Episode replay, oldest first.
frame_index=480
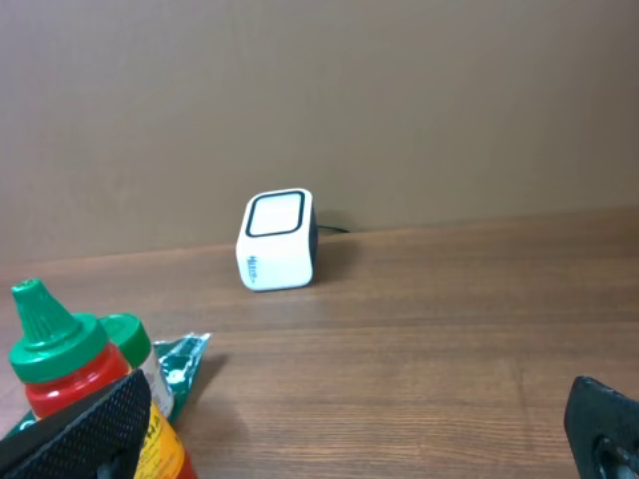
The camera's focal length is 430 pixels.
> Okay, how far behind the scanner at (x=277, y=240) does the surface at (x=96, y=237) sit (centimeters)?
23.1 centimetres
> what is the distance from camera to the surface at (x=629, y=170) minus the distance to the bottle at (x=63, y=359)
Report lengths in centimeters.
31.1 centimetres
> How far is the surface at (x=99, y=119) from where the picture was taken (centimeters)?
65.6 centimetres
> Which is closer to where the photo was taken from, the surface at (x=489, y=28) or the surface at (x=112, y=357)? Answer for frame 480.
the surface at (x=112, y=357)
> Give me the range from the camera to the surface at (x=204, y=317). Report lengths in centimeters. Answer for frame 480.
51.5 centimetres
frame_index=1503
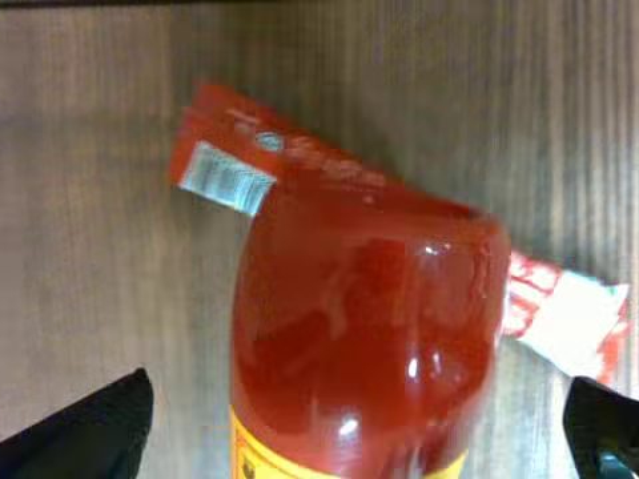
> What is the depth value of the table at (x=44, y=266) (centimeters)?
14.6 centimetres
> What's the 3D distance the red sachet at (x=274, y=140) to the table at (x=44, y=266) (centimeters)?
8.6 centimetres
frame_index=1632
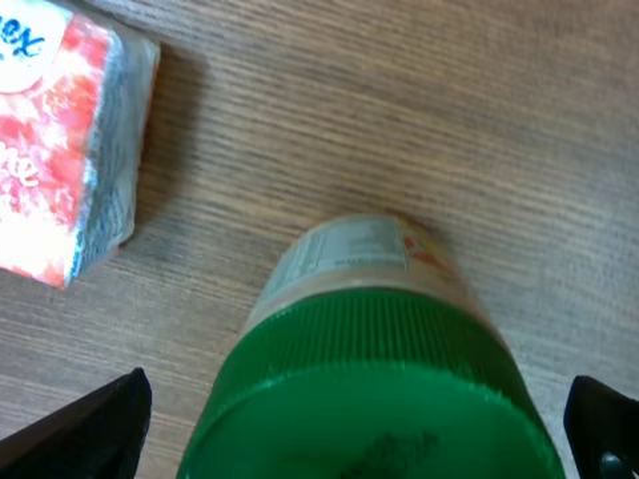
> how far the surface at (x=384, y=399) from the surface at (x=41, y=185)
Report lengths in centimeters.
10.5 centimetres
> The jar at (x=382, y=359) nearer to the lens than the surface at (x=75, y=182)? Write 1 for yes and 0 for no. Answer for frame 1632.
1
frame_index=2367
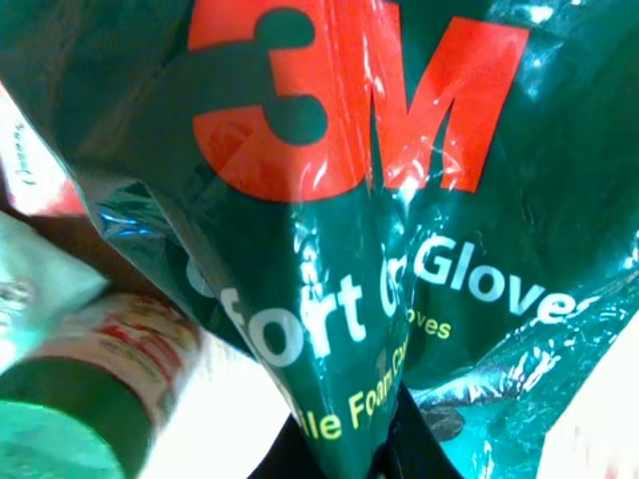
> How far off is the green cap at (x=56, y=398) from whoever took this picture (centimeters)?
15.9 centimetres
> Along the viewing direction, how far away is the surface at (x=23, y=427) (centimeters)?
15.9 centimetres
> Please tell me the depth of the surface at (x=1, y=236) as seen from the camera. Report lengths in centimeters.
20.4 centimetres
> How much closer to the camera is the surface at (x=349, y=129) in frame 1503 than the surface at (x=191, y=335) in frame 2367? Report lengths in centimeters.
8.7 centimetres
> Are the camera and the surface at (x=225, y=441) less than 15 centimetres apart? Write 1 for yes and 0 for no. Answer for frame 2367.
0
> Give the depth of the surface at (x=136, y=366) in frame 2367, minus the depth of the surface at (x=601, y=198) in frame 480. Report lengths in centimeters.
-37.3 centimetres
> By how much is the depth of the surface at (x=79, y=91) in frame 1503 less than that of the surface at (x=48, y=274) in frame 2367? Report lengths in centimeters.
6.6 centimetres
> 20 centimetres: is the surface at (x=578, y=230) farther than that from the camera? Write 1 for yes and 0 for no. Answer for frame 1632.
0
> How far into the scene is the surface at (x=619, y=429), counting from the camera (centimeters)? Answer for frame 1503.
7.1 centimetres
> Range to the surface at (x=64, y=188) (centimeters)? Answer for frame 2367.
18.7 centimetres
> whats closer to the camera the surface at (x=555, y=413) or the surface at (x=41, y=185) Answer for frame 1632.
the surface at (x=41, y=185)
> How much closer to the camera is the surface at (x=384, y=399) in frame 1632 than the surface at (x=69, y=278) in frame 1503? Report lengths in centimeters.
8.1 centimetres
